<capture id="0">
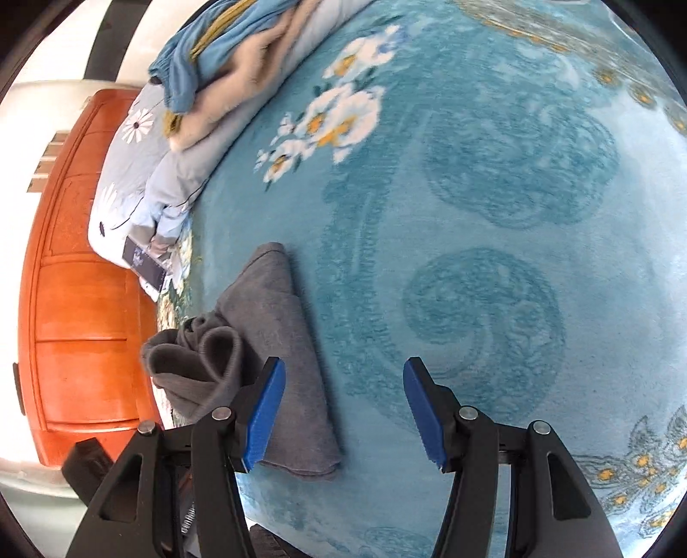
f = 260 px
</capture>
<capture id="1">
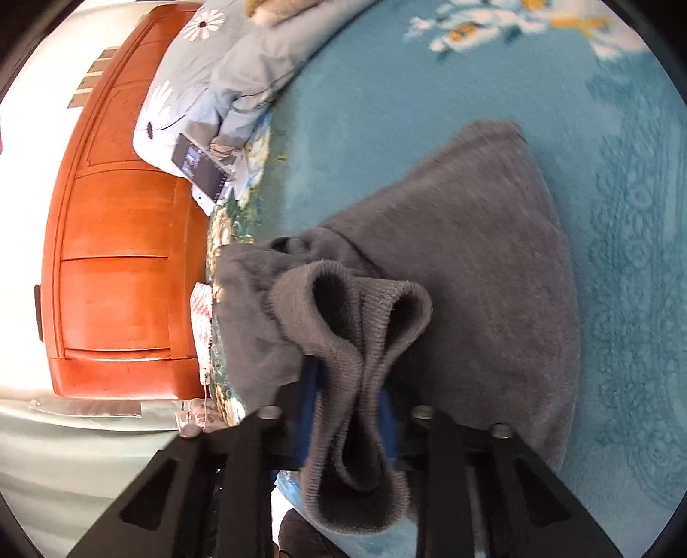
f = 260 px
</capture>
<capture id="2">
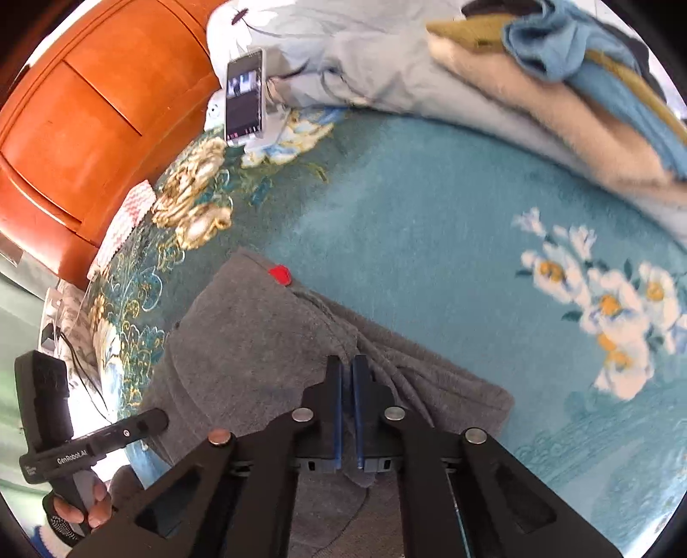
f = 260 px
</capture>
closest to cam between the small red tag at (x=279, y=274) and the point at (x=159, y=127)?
the small red tag at (x=279, y=274)
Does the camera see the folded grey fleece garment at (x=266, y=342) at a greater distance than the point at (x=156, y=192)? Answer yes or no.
no
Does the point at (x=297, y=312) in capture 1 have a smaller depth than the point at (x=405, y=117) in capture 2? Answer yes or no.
yes
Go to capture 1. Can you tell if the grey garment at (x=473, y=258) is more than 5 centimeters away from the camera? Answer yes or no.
yes
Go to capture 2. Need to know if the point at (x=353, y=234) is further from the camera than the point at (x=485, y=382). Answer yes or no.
yes
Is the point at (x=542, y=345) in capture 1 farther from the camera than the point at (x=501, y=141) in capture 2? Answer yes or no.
no
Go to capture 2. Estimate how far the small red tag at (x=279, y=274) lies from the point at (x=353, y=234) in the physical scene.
9.3 centimeters
